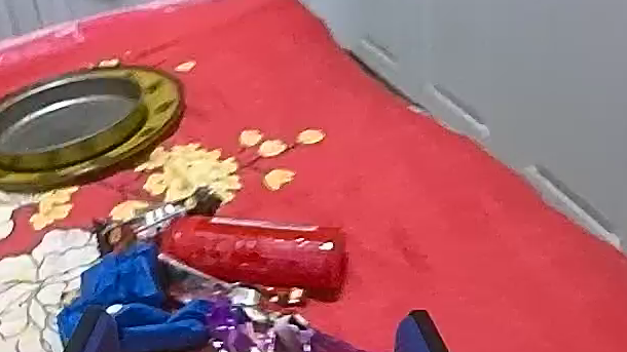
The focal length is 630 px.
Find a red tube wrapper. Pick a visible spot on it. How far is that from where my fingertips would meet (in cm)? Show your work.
Where the fingertips would meet: at (262, 341), depth ≈ 12.9 cm
Red tube wrapper: at (223, 247), depth ≈ 31.7 cm
Forward = object depth − fingertip depth = 31.7 − 12.9 = 18.8 cm
Right of the fingertips ≈ -1.8 cm
Down from the fingertips ≈ 0.4 cm
Distance = √(forward² + right² + down²) = √(18.8² + (-1.8)² + 0.4²) = 18.9 cm
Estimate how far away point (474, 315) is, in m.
0.277
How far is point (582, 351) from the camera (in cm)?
24.6
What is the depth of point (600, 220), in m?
0.898
